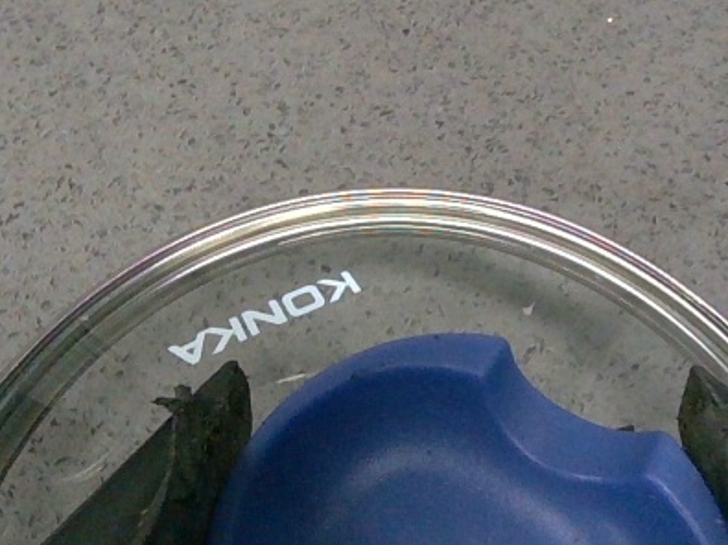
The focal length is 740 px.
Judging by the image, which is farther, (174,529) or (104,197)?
(104,197)

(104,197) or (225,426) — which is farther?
(104,197)

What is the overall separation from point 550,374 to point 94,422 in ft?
0.358

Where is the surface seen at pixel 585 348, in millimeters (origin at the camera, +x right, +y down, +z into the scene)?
(57, 20, 189)

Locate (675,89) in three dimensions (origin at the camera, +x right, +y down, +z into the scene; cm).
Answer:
(10.6, -6.3, 24.6)

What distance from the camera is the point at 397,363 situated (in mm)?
87

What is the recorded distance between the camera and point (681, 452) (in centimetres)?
8.4

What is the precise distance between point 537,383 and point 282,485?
111mm

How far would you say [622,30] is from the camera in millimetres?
260

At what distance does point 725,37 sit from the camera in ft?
0.863

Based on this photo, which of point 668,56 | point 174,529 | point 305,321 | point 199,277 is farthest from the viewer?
point 668,56

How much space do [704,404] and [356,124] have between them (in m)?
0.152

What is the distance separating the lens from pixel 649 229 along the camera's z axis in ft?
0.697

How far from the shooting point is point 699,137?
23.5 centimetres

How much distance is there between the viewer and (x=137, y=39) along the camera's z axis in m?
0.236

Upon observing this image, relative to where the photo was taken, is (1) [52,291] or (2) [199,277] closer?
(2) [199,277]

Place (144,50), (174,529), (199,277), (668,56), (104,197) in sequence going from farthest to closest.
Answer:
(668,56) > (144,50) > (104,197) > (199,277) > (174,529)

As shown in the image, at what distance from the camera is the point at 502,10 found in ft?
0.852

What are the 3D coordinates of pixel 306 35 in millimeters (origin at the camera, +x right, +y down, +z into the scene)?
(-19, -79, 243)

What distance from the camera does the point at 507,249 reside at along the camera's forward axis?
156 mm

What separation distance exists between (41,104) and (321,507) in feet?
0.584

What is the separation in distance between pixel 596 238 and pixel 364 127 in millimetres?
93

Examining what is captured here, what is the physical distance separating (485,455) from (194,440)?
3.4 centimetres
